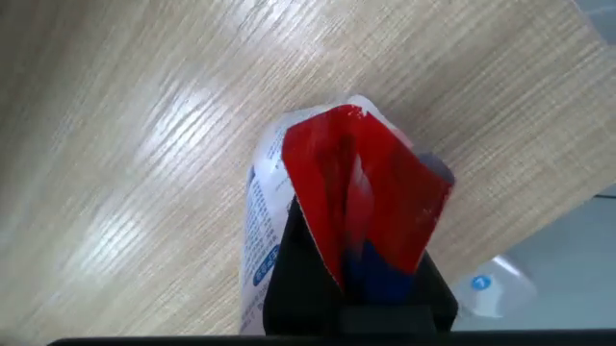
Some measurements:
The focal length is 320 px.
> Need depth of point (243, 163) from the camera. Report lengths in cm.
19
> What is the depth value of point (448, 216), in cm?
19
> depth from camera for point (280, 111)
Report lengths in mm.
179
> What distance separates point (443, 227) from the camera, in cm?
19
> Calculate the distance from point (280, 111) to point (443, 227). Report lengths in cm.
12
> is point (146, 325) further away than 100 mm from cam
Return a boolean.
True
